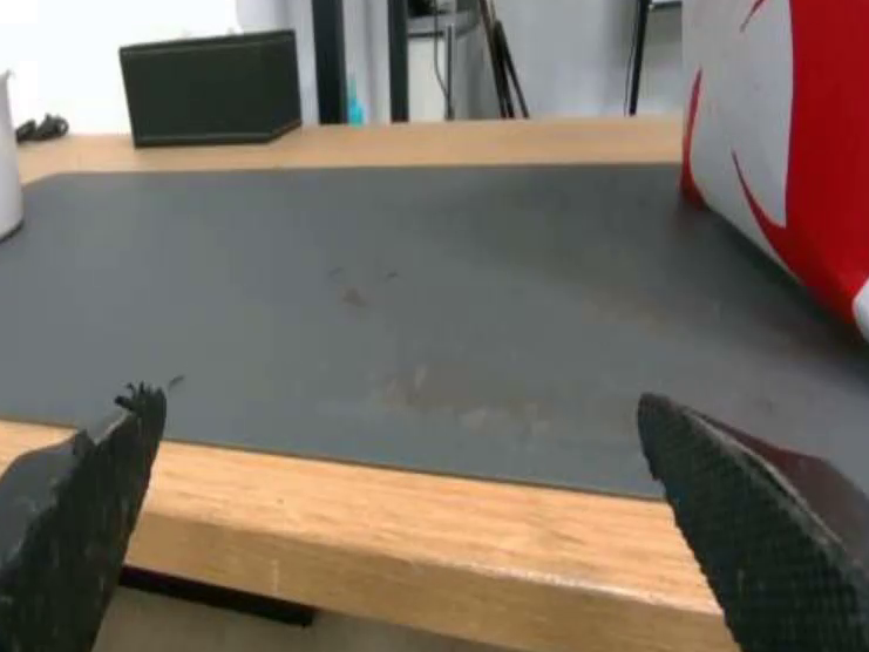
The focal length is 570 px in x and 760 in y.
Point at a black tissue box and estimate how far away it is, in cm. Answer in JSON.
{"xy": [225, 89], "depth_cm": 71.1}
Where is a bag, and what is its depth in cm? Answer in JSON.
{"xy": [800, 72], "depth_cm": 22.6}
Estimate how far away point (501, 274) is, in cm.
33.0
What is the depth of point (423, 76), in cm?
177.4
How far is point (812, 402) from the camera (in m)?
0.215
